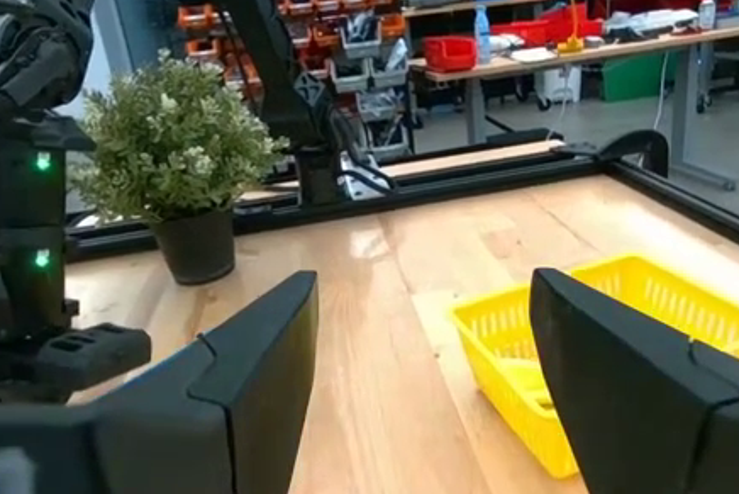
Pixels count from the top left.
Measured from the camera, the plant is 0.468 m away.
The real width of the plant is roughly 0.160 m.
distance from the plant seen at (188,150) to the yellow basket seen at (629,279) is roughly 0.362 m
